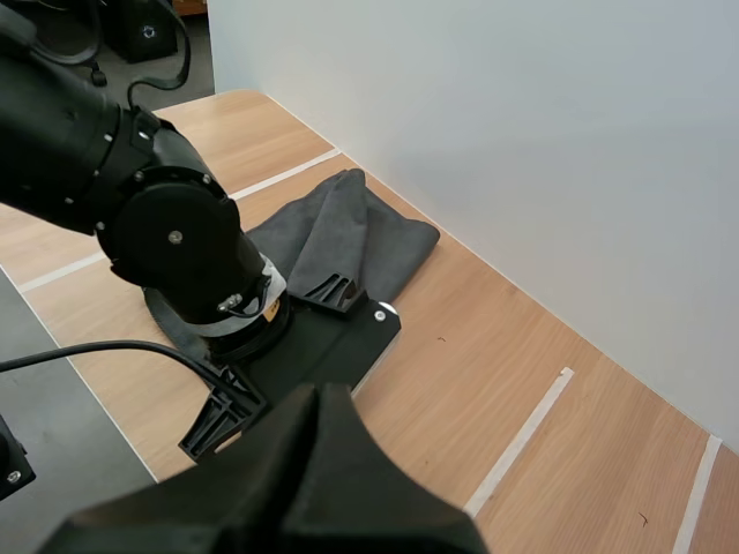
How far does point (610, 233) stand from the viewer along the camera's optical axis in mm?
468

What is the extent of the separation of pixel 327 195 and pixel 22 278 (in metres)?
0.340

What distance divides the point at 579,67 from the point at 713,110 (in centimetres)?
11.6

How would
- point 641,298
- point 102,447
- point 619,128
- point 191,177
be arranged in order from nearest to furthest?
1. point 191,177
2. point 619,128
3. point 641,298
4. point 102,447

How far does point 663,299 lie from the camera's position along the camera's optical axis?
1.518 feet

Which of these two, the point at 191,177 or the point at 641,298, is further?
the point at 641,298

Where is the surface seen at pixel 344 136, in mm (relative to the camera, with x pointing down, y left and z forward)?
(-218, 45, 675)

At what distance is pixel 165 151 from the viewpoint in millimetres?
198

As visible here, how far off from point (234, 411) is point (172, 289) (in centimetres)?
11.4

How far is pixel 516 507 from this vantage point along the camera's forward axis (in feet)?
1.323

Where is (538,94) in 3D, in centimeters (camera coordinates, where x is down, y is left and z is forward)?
(-18.9, -16.6, 44.9)

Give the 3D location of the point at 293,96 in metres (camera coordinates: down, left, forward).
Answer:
(-0.294, 0.128, 0.708)

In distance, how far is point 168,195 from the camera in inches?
7.46

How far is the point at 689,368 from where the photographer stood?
479 mm

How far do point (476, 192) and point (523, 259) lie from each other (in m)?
0.103

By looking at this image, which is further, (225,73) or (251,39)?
(225,73)

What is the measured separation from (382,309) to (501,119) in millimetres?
320

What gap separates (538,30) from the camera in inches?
16.55

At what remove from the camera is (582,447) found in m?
0.457

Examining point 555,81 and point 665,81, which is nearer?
point 665,81

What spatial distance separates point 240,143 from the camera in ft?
2.132

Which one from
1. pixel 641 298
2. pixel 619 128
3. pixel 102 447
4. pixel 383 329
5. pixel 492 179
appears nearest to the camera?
pixel 383 329

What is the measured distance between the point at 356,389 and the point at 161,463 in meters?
0.210
